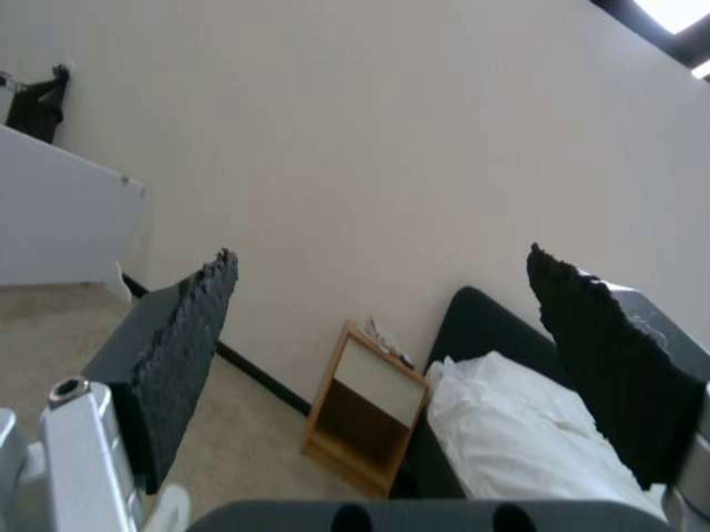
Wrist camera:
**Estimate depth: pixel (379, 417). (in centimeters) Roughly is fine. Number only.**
157

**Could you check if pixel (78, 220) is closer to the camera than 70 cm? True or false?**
False

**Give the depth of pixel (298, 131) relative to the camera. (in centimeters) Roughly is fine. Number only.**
185

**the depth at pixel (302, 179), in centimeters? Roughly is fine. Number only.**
185

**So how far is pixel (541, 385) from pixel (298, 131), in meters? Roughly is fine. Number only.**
1.44

